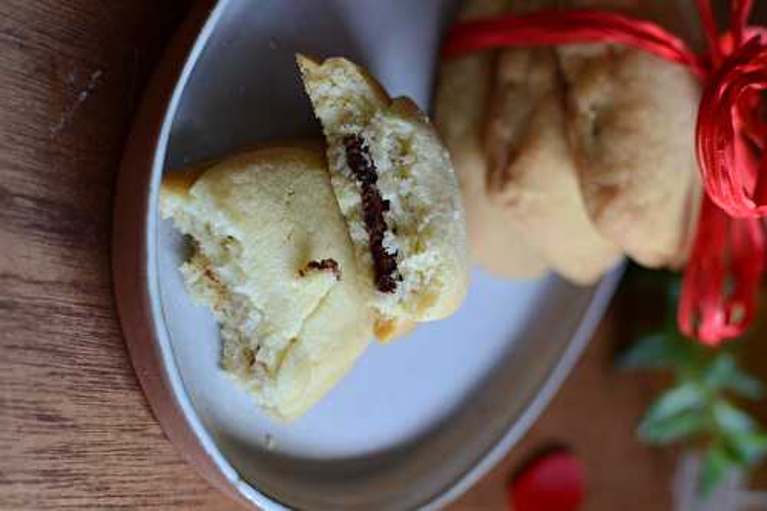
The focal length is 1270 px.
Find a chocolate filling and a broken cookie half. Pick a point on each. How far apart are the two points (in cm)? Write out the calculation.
Chocolate filling: pixel (371, 212), depth: about 23.1 cm
Broken cookie half: pixel (390, 194), depth: about 23.1 cm
Offset across the image: about 0.5 cm
Depth offset = 23.1 - 23.1 = 0.0 cm
Total distance = sqrt(offset across the image^2 + depth offset^2) = sqrt(0.5^2 + 0.0^2) = 0.5 cm
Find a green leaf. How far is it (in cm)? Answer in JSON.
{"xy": [674, 427], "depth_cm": 34.7}
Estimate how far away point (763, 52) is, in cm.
23.6
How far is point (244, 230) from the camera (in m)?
0.224
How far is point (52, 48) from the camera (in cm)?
22.2
